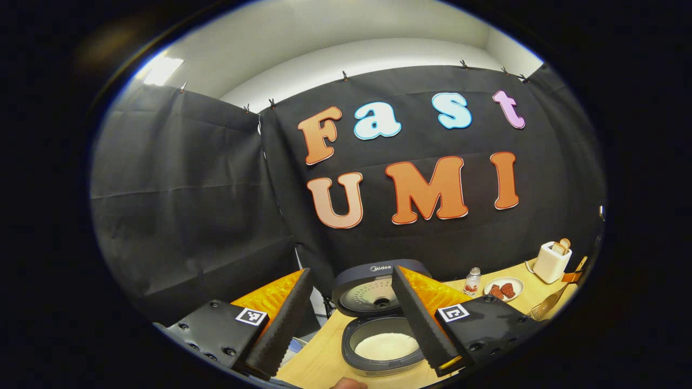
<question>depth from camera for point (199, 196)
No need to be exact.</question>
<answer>It's 21 in away.</answer>
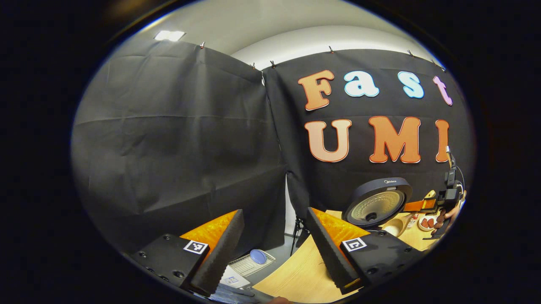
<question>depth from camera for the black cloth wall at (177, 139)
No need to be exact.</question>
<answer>It's 17 in away.</answer>
